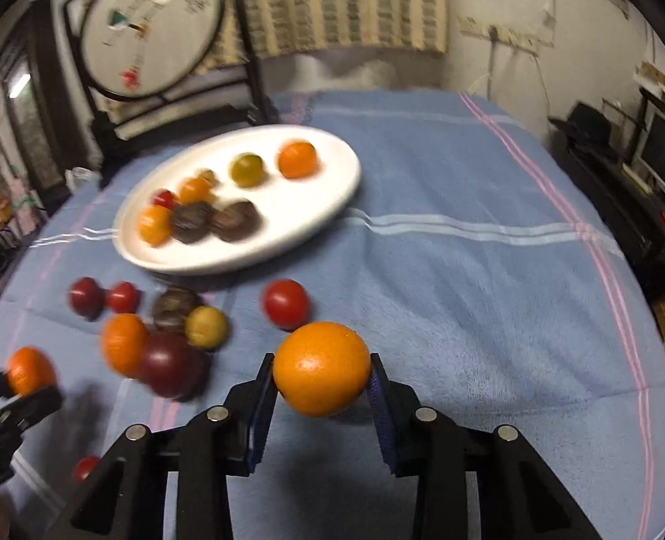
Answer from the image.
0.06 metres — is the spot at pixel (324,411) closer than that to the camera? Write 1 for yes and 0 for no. 0
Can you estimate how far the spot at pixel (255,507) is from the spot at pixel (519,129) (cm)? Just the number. 58.3
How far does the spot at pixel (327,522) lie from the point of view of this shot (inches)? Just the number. 3.8
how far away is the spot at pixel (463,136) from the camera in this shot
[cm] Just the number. 35.4
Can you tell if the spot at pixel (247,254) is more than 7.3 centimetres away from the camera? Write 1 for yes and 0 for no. 1
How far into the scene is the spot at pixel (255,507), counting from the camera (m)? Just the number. 0.102
